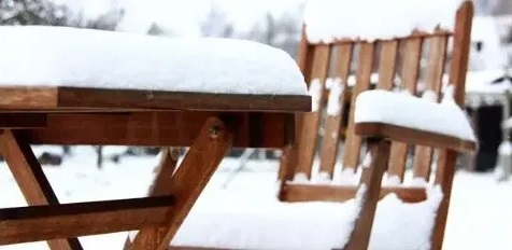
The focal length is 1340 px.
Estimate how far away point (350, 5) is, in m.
4.200
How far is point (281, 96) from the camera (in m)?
2.518
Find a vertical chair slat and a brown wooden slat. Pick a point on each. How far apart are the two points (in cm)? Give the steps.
Vertical chair slat: pixel (435, 87), depth ≈ 392.4 cm
Brown wooden slat: pixel (153, 128), depth ≈ 265.6 cm
Offset in the image plane ≈ 73.8 cm
Depth offset = 392.4 − 265.6 = 126.8 cm
Straight-line distance = √(offset in the image plane² + depth offset²) = √(73.8² + 126.8²) = 146.7 cm
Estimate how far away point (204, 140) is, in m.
2.603
